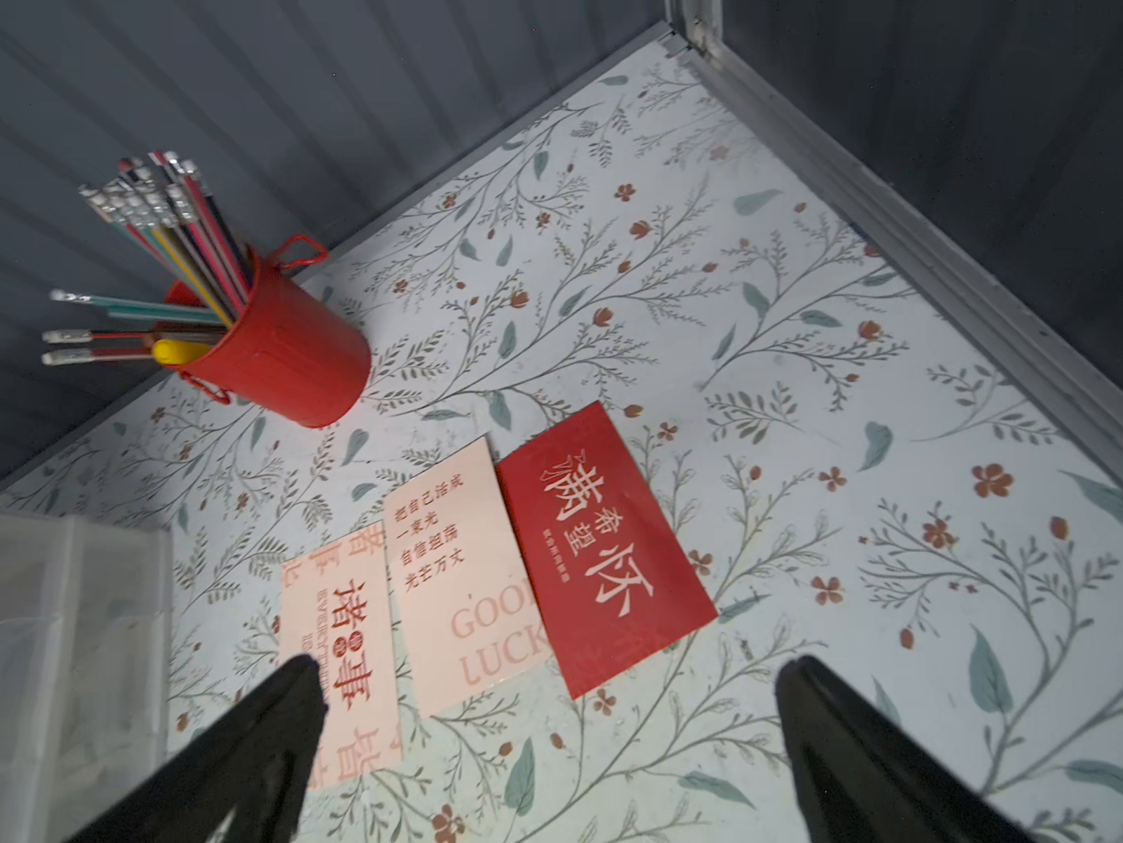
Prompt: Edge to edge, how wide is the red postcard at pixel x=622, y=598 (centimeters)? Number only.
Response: 9

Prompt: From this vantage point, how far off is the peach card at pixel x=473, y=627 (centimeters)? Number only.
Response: 30

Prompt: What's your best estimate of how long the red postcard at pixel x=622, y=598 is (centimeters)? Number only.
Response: 14

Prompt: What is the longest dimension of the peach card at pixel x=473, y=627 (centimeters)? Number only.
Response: 14

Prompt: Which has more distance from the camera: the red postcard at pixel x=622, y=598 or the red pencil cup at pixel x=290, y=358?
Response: red pencil cup

